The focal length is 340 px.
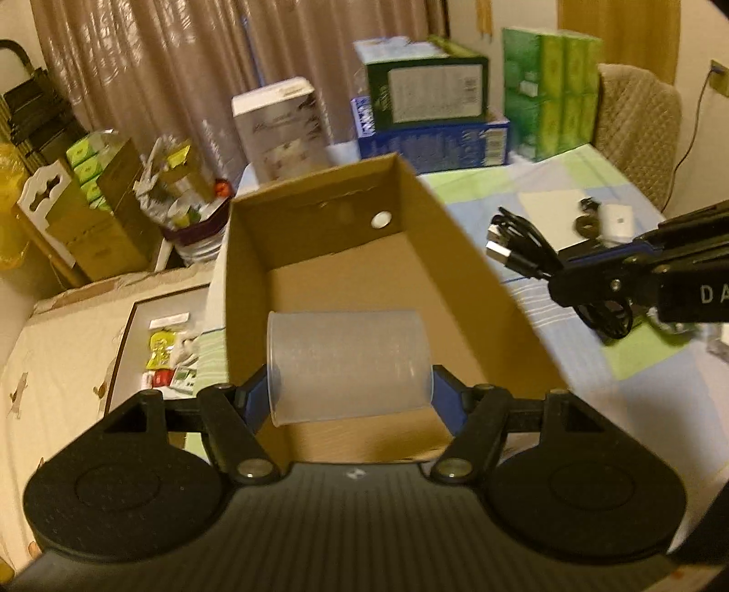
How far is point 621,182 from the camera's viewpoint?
19.88 inches

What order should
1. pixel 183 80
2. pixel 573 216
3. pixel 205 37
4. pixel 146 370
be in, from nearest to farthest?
1. pixel 573 216
2. pixel 146 370
3. pixel 205 37
4. pixel 183 80

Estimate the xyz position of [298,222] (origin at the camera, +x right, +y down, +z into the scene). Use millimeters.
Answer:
(-73, -84, 427)

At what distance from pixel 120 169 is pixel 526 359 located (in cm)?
126.1

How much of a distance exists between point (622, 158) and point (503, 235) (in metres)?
0.887

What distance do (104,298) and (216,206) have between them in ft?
1.693

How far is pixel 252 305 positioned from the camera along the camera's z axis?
348 millimetres

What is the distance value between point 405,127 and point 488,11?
2.331ft

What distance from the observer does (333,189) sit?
404 mm

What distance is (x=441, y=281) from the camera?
15.03 inches

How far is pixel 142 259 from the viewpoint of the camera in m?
0.992

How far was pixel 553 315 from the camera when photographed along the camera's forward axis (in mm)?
358

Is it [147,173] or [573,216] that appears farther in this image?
[147,173]

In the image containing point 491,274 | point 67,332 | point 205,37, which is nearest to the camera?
point 491,274

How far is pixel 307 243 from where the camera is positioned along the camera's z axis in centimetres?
45.4

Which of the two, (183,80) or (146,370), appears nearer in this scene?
(146,370)

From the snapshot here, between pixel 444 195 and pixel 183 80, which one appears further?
pixel 183 80

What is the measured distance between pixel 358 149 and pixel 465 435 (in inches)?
21.40

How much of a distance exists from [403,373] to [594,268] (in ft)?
0.328

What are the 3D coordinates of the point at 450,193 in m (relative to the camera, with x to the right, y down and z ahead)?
(0.158, -0.156, 0.534)

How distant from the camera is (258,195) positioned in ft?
1.260

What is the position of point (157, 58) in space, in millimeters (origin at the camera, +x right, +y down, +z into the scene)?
(-890, -1033, 1072)

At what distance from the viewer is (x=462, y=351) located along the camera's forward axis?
347 mm
